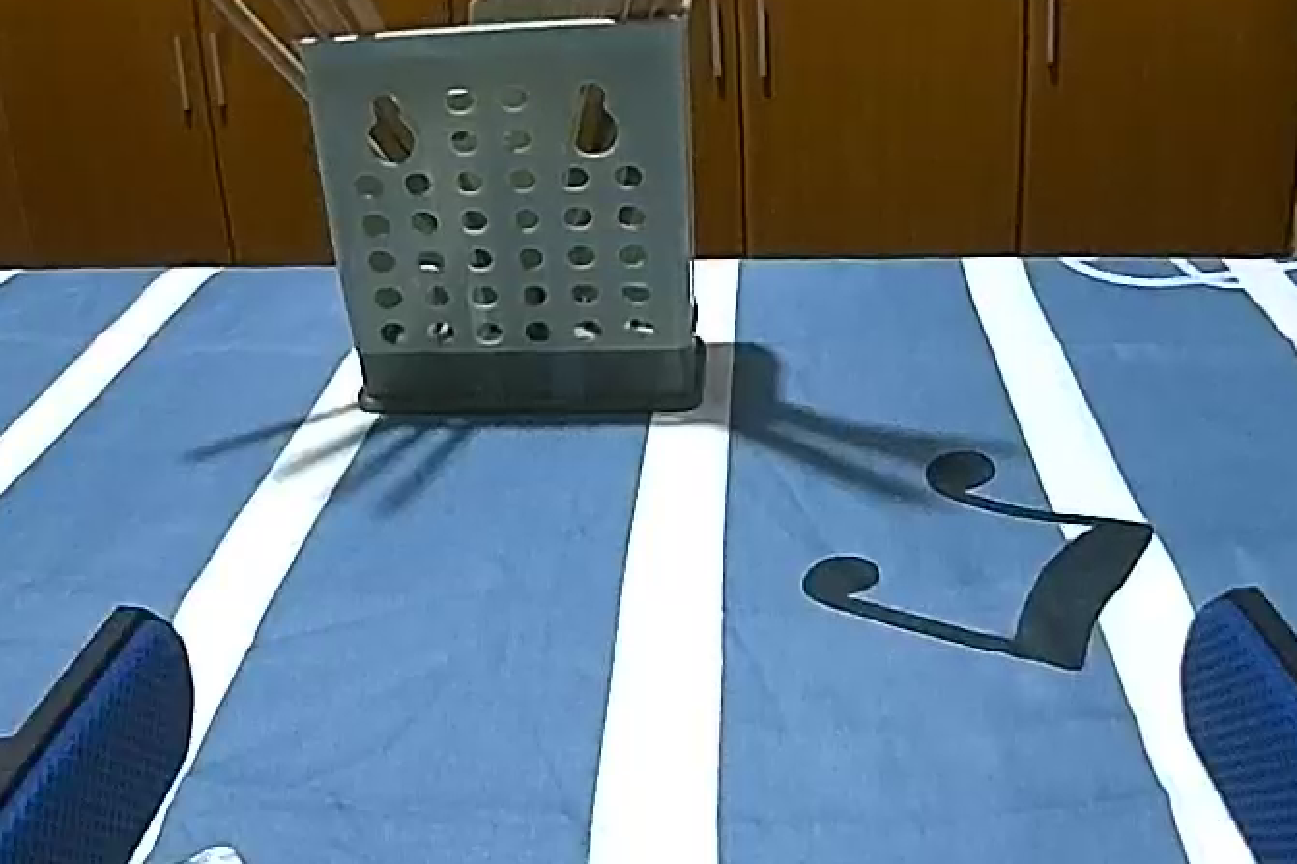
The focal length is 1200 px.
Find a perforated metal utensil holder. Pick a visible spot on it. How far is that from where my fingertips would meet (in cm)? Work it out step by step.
Where the fingertips would meet: pixel (700, 596), depth ≈ 12.9 cm
Perforated metal utensil holder: pixel (515, 263), depth ≈ 41.7 cm
Ahead = object depth − fingertip depth = 41.7 − 12.9 = 28.8 cm
Right of the fingertips ≈ -6.3 cm
Down from the fingertips ≈ -3.8 cm
Total distance = √(ahead² + right² + down²) = √(28.8² + (-6.3)² + (-3.8)²) = 29.7 cm
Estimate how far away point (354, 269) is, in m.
0.422
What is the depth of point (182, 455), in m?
0.412
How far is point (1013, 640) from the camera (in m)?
0.304
